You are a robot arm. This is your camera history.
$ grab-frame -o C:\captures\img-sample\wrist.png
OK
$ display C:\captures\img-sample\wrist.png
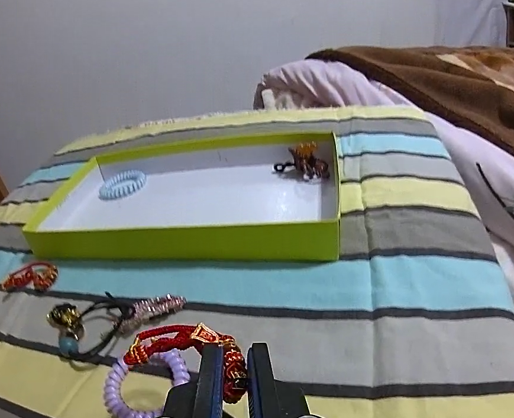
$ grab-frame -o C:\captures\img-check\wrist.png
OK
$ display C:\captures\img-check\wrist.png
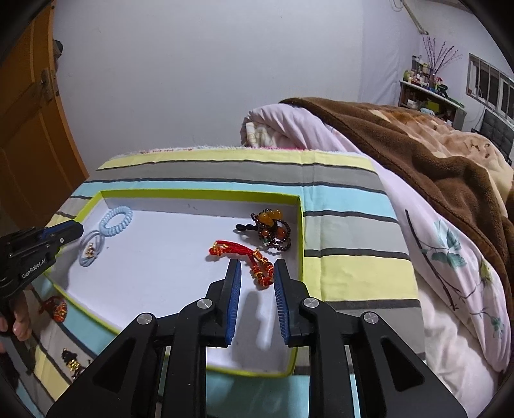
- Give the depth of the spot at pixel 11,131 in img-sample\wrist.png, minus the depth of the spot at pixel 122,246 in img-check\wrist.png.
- 39.7 in
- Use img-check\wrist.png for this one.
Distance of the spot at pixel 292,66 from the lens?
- ~40.5 in
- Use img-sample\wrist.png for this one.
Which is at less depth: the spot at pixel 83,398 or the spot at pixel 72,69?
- the spot at pixel 83,398
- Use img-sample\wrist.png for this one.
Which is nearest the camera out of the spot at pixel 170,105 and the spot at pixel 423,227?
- the spot at pixel 423,227
